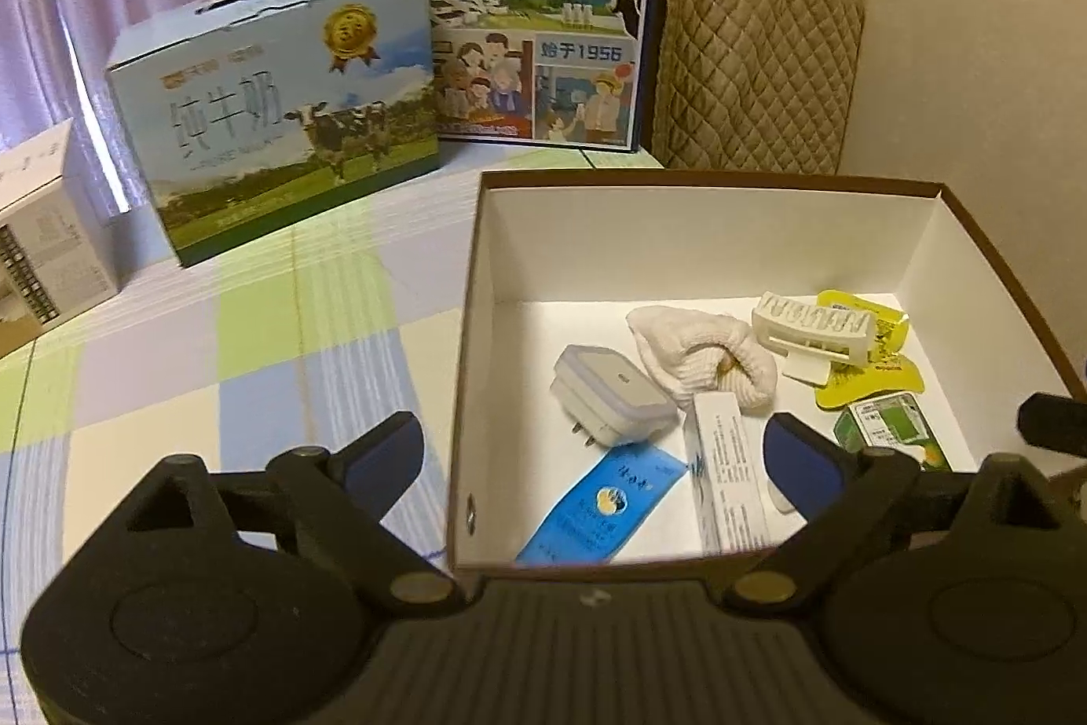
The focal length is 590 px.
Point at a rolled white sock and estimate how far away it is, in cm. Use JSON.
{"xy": [704, 351], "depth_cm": 35.4}
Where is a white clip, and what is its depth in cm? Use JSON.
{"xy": [814, 324], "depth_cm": 37.6}
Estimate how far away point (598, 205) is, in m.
0.38
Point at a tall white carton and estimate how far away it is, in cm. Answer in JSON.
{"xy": [729, 468], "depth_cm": 30.4}
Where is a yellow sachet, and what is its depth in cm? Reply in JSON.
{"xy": [872, 378], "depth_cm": 36.8}
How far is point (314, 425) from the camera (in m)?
0.35
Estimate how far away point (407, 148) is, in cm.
52.1
